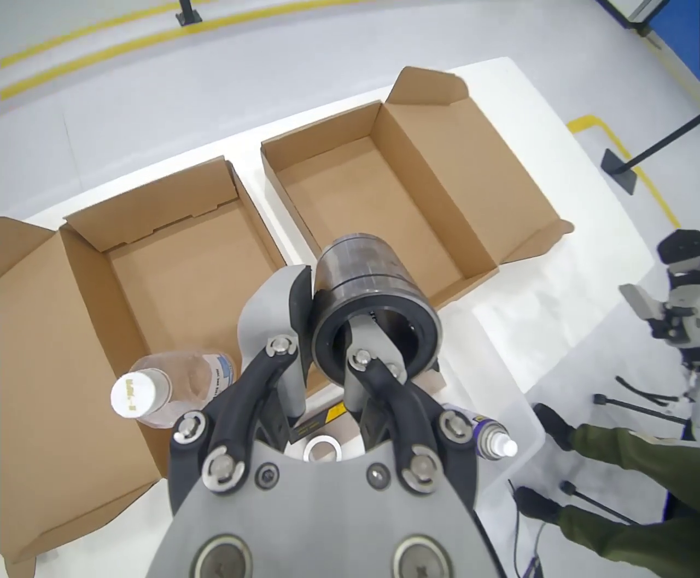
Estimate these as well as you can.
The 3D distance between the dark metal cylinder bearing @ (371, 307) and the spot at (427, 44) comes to 2.461m.
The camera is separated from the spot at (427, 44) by 1.723m.
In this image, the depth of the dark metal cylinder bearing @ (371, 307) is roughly 0.109m.
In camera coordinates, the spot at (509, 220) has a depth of 0.424m.
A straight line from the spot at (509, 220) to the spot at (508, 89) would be 0.389m long.
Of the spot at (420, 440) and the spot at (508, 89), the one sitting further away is the spot at (508, 89).
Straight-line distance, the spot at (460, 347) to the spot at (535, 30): 3.382m.
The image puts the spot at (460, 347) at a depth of 0.393m.
